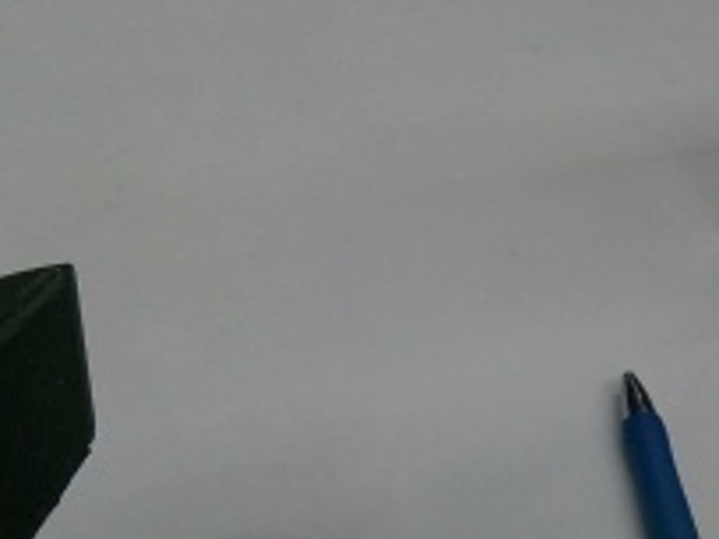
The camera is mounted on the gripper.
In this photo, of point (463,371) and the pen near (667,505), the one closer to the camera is the pen near (667,505).
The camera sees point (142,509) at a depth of 186 millimetres.
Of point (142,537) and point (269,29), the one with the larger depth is point (269,29).
